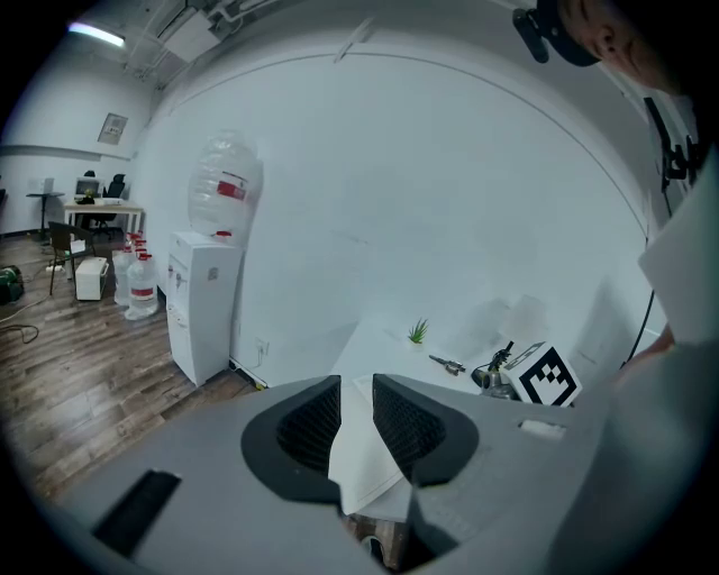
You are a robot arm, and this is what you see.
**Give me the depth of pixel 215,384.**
830 mm

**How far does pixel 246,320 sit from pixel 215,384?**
547 mm

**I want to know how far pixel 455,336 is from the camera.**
652 mm

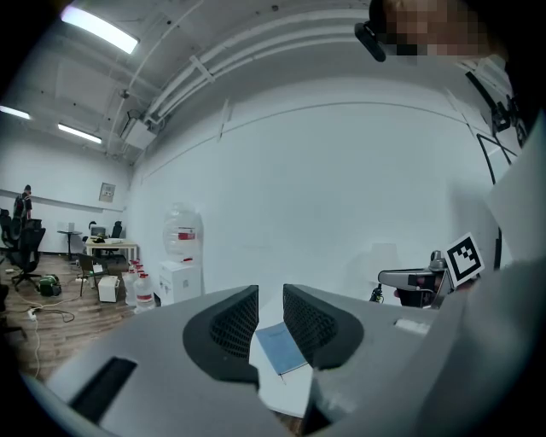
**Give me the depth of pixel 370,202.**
632 mm

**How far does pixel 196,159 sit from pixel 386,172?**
1779 mm

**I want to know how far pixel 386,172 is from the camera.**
604 mm

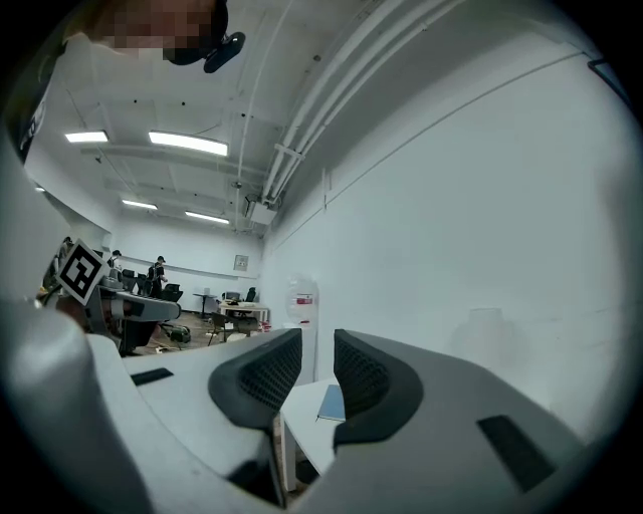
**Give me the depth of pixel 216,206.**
4212 mm

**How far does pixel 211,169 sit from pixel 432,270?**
4014 mm

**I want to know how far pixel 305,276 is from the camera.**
1577 mm

